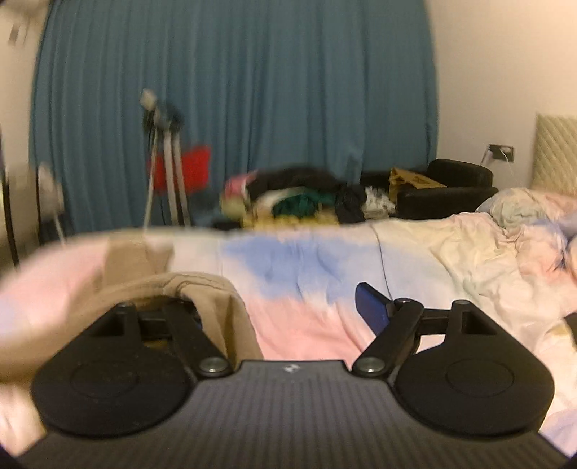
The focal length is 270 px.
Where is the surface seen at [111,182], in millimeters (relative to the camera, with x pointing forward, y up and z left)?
(1516, 292, 1263)

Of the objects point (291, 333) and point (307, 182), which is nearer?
point (291, 333)

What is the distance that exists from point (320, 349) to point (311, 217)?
1.03 meters

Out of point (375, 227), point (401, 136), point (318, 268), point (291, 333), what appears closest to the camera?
point (291, 333)

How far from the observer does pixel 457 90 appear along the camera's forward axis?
1.50 metres

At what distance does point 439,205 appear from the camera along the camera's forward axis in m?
1.13

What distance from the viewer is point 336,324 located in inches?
14.49

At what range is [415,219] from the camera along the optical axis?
3.742 feet

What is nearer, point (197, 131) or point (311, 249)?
point (311, 249)

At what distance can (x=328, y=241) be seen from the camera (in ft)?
2.08

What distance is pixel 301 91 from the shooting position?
158.4 centimetres

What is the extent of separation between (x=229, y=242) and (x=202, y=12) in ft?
5.45

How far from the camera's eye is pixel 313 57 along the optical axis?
1518 mm

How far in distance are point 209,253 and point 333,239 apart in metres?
0.30

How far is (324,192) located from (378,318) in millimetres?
1270

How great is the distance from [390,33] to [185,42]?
57.45 inches

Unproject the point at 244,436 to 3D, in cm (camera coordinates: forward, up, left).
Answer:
(3.6, -3.8, 0.9)

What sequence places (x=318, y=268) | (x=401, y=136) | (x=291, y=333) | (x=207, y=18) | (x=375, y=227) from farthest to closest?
1. (x=401, y=136)
2. (x=207, y=18)
3. (x=375, y=227)
4. (x=318, y=268)
5. (x=291, y=333)

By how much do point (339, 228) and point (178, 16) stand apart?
5.761ft

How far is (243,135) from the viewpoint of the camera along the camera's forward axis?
160.7 centimetres

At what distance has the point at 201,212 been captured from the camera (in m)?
1.52

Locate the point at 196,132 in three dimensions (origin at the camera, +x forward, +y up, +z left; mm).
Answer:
(1523, 578, 615)

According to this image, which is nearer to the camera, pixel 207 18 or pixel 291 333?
pixel 291 333
